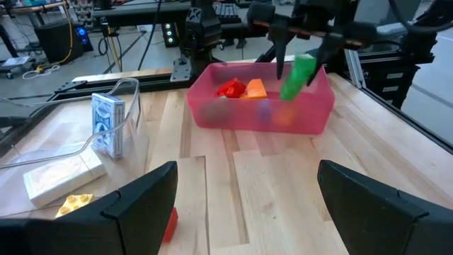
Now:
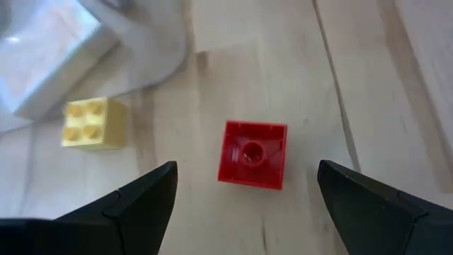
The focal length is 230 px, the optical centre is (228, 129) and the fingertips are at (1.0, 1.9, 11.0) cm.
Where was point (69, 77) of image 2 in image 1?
[74, 184]
